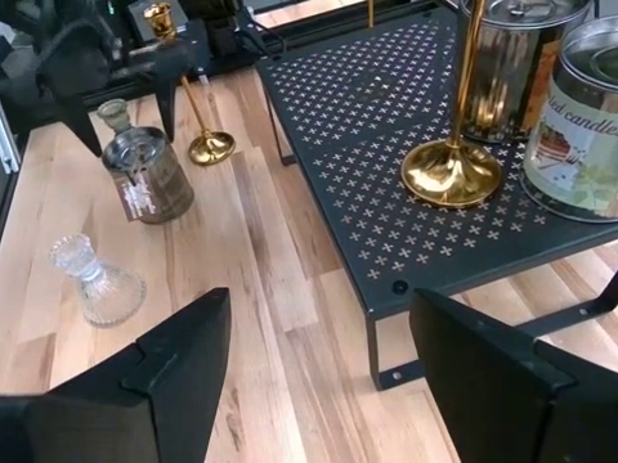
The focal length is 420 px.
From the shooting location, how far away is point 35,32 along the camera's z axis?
1.149 feet

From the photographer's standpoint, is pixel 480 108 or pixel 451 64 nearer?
pixel 480 108

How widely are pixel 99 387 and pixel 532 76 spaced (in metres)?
0.305

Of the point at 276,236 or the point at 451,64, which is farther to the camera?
the point at 276,236

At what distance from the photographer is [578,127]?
0.226 meters

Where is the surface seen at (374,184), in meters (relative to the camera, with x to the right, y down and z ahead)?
(0.047, -0.034, 0.306)

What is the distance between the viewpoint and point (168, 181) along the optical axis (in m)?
0.467

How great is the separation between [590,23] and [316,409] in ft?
1.052

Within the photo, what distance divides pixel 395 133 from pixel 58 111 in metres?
0.330

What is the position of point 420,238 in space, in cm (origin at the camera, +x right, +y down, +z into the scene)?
(7.1, 0.5, 27.0)

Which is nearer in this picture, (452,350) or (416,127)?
(452,350)

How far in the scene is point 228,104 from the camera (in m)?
0.648

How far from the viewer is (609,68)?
22.0cm

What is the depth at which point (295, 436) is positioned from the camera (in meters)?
0.332

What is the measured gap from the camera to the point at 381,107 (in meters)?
0.365

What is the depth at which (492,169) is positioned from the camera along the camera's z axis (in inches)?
11.40

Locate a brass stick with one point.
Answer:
(455, 169)

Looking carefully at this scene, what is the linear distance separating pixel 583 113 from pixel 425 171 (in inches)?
3.80
